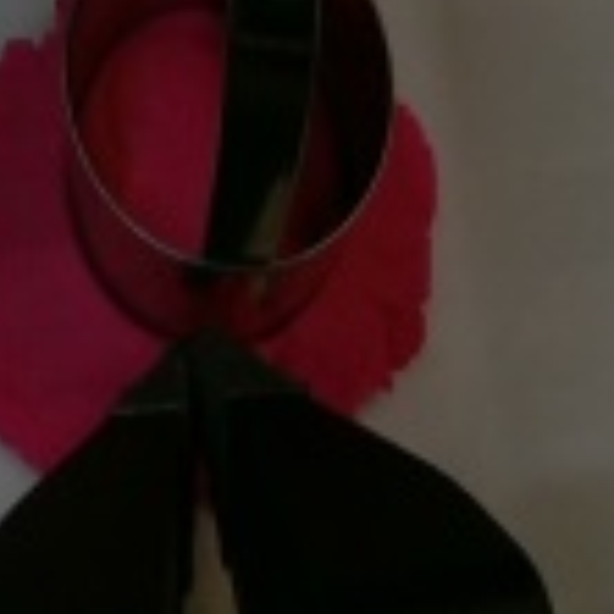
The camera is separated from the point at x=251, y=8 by 12.4 centimetres.
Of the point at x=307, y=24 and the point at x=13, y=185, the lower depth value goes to the point at x=307, y=24.
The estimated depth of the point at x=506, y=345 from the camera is 19.3 centimetres.
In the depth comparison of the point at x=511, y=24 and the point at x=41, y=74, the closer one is the point at x=41, y=74.
